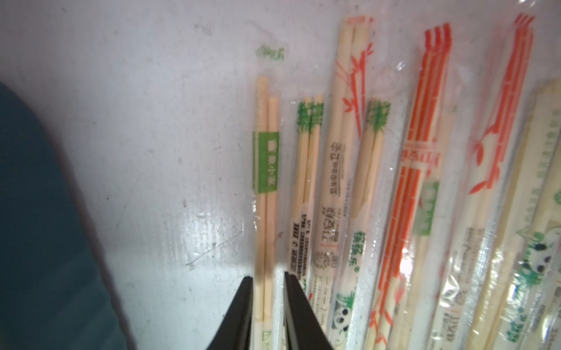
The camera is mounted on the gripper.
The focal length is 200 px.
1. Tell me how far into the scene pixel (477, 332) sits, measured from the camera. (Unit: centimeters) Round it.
Approximately 12 cm.
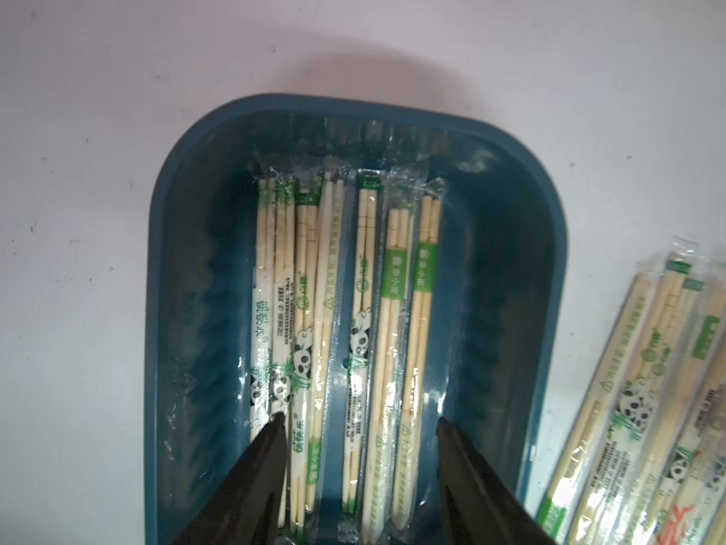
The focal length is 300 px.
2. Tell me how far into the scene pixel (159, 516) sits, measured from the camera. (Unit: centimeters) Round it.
Approximately 13 cm.
